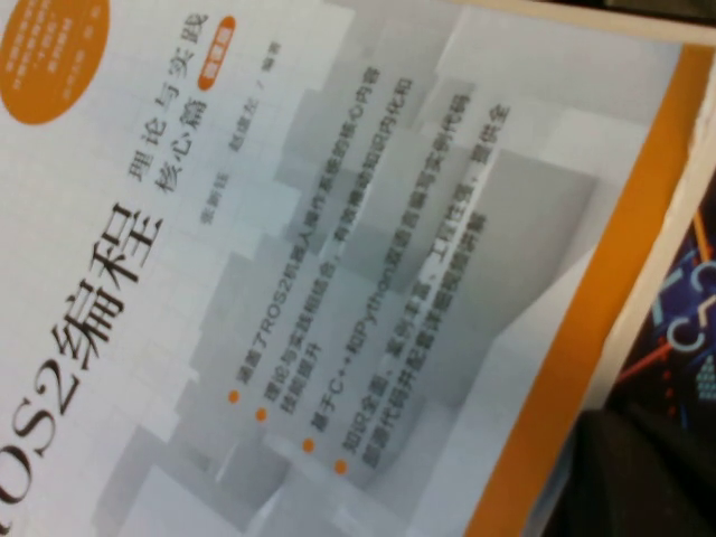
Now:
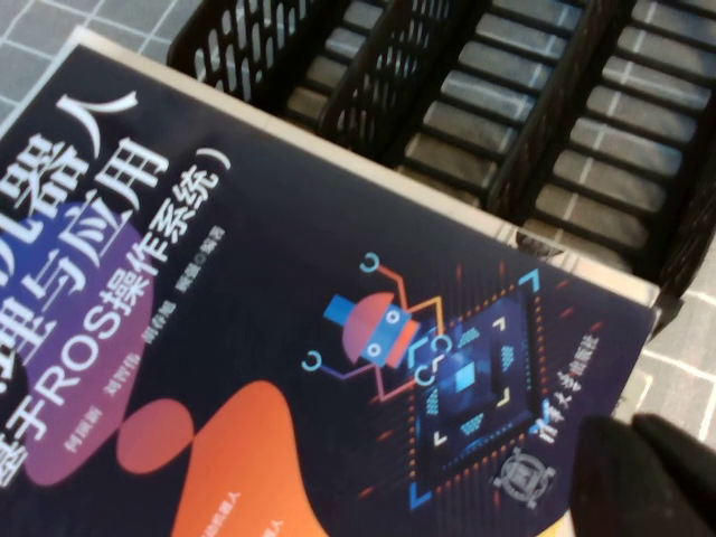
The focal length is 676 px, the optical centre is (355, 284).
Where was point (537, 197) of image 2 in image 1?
out of view
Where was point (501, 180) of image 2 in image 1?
out of view
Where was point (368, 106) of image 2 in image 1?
out of view
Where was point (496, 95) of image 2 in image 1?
out of view
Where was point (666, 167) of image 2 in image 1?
out of view
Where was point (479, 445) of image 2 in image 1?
out of view
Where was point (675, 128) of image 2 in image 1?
out of view
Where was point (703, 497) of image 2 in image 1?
on the gripper
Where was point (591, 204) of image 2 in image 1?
out of view
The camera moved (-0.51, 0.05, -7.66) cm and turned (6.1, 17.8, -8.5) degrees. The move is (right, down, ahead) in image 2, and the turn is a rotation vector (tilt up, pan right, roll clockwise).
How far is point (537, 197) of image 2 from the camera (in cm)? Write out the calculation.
In image 1: out of view, so can't triangulate
Depth by eye: about 37.3 cm
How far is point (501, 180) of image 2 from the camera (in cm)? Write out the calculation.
In image 1: out of view, so can't triangulate
Depth by eye: about 30.0 cm
